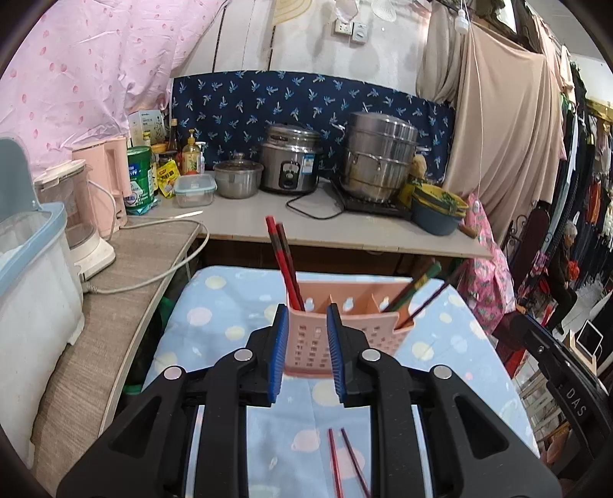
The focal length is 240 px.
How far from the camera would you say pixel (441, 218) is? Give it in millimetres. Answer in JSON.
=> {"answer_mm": 744}
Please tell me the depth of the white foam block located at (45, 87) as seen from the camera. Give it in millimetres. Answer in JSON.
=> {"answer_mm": null}
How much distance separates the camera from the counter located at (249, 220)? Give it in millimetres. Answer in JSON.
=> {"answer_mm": 677}
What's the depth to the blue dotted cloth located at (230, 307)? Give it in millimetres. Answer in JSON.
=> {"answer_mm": 429}
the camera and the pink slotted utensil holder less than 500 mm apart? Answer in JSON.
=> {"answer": true}
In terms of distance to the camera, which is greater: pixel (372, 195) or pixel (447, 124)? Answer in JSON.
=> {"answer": "pixel (447, 124)"}
